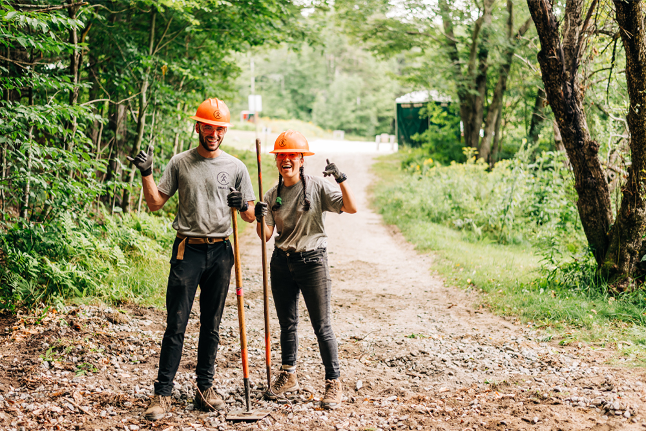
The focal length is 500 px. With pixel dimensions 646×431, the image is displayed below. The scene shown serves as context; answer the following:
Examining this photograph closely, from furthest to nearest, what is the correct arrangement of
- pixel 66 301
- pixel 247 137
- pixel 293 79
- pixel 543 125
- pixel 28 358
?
pixel 293 79 → pixel 247 137 → pixel 543 125 → pixel 66 301 → pixel 28 358

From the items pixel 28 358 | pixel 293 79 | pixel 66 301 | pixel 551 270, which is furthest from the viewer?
pixel 293 79

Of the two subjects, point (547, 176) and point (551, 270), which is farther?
point (547, 176)

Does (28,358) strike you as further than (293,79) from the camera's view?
No

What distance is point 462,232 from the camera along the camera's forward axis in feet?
34.8

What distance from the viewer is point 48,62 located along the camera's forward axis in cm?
644

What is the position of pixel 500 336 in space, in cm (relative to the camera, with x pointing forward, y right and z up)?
(537, 191, -131)

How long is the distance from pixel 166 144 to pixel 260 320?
5.49 metres

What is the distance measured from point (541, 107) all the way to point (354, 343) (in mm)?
13833

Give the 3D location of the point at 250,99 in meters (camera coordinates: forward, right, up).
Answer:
(22.02, -3.17, 5.09)

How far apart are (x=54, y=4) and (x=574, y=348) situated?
6.82 m

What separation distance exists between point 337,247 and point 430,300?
3431mm

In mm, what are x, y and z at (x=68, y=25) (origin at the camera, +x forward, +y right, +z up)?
(5035, -2561, 1913)

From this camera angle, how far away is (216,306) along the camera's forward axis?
153 inches

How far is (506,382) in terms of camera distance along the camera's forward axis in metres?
4.19

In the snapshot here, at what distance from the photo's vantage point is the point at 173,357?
147 inches

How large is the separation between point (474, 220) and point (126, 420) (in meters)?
8.85

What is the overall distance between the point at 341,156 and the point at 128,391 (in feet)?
74.2

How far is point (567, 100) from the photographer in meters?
5.90

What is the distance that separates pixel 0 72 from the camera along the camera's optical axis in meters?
5.32

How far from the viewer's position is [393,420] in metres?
3.68

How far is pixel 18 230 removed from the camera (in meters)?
5.37

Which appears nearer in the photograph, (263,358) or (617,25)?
(263,358)
